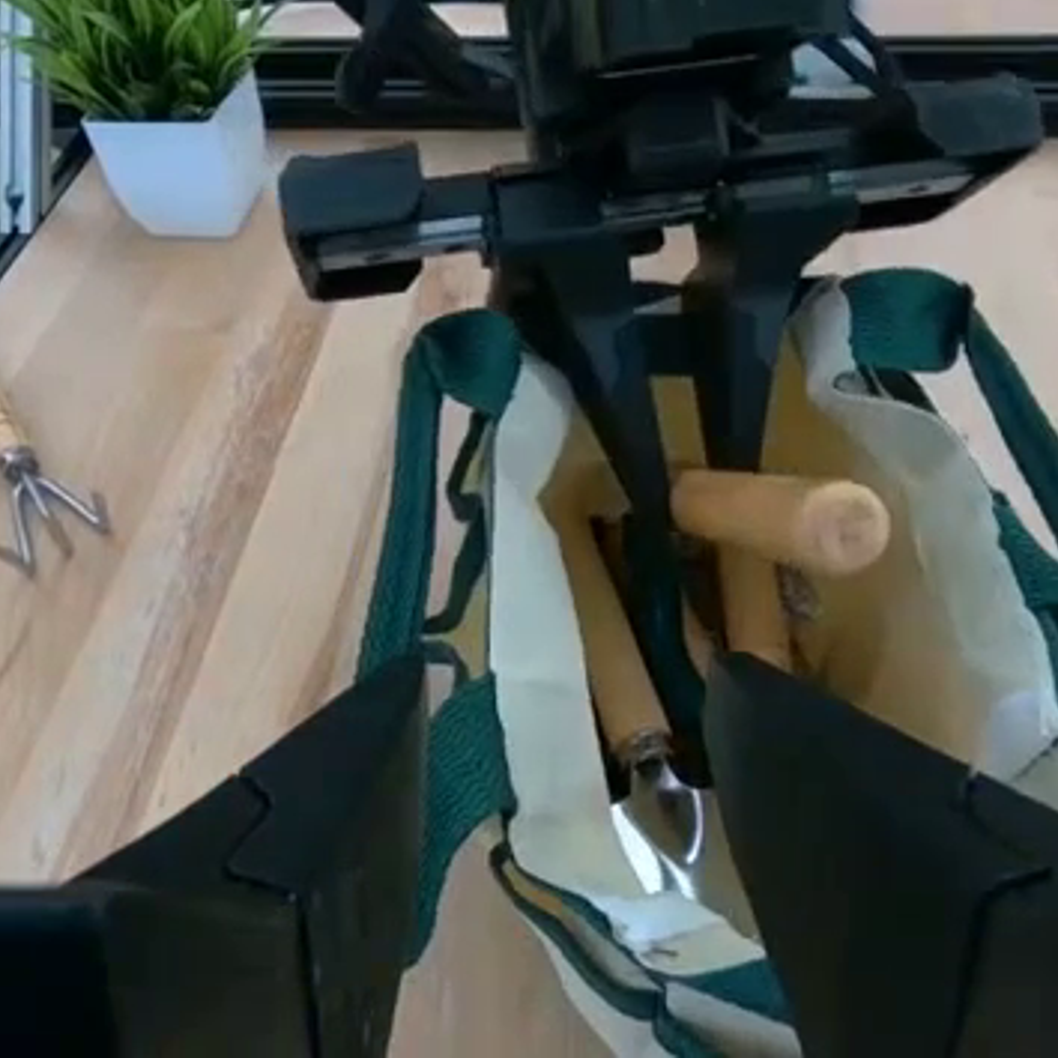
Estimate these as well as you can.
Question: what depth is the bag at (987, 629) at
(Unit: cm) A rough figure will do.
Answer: Approximately 18cm.

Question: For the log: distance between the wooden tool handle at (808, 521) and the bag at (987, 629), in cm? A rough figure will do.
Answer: Approximately 4cm.

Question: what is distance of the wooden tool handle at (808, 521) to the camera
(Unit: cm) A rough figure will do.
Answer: Approximately 18cm.

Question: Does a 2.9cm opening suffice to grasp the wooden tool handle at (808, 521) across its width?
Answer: Yes.

